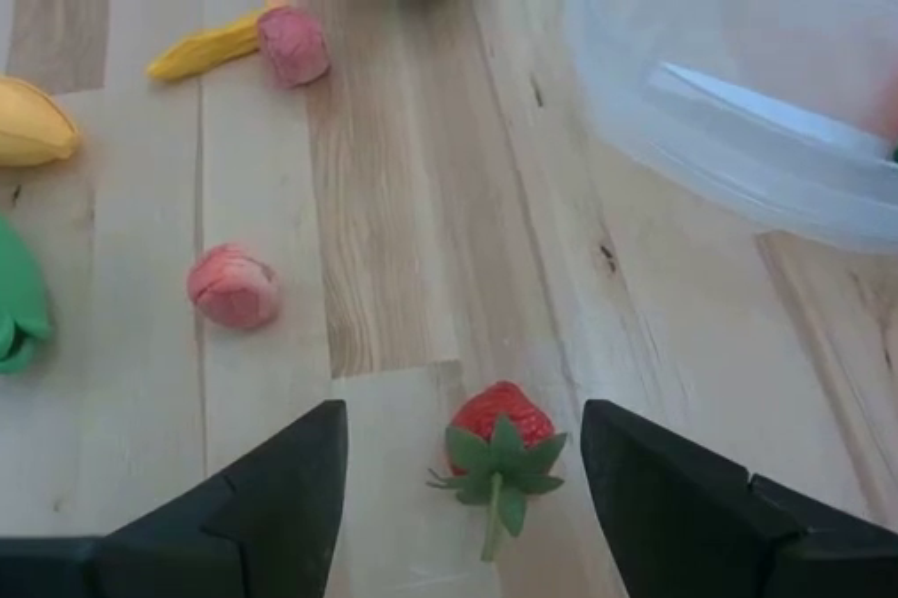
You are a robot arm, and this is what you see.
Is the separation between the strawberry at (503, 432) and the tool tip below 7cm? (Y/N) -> Y
